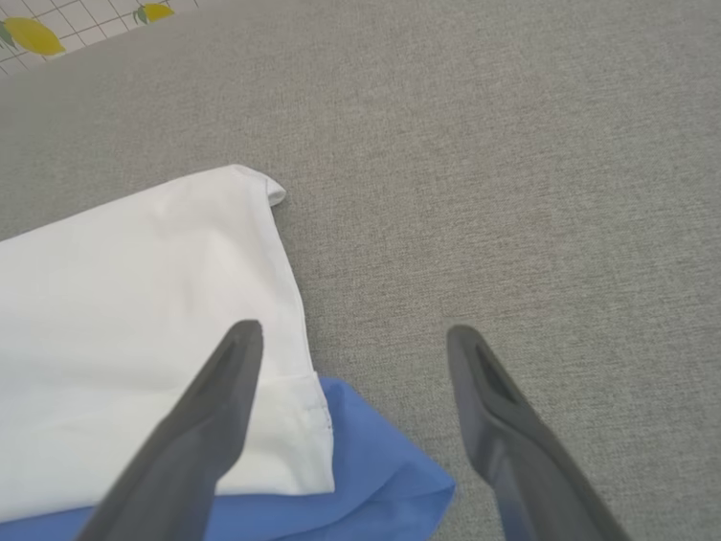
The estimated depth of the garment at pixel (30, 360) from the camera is 21 centimetres.
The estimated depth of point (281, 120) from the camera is 28 centimetres.
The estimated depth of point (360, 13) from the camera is 32 centimetres.
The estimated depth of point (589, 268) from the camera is 19 centimetres.
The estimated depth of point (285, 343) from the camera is 18 centimetres.
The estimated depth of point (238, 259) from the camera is 21 centimetres.
